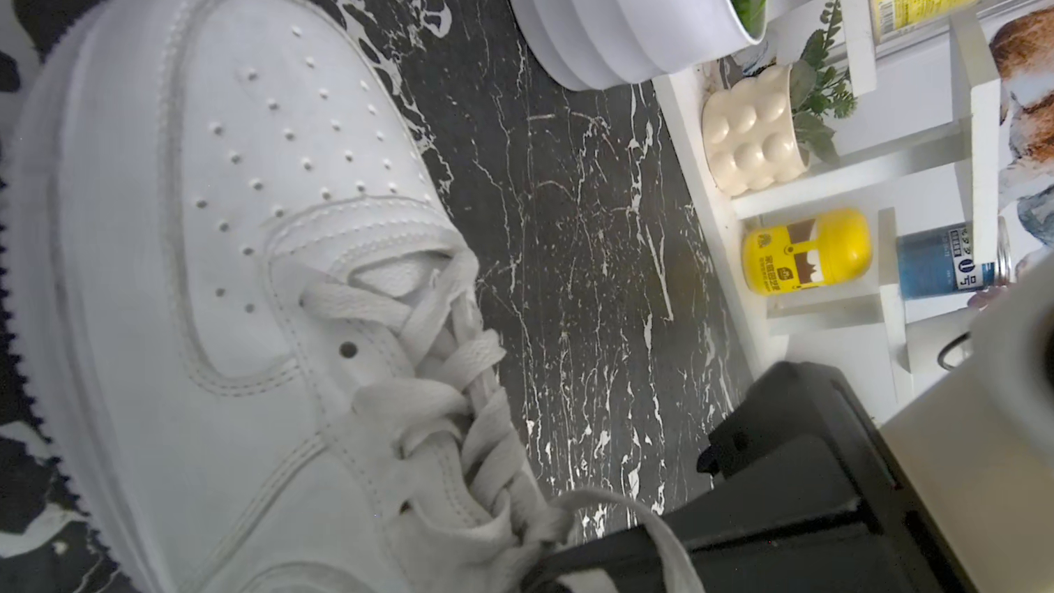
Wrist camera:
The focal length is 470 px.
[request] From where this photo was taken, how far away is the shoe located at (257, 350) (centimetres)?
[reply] 10.6
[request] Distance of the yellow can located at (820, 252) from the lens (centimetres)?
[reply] 47.8
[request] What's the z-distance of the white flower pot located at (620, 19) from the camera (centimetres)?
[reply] 23.8
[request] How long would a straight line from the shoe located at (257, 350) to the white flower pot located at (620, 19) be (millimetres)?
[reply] 227
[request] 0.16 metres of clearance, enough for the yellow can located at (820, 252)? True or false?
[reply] true
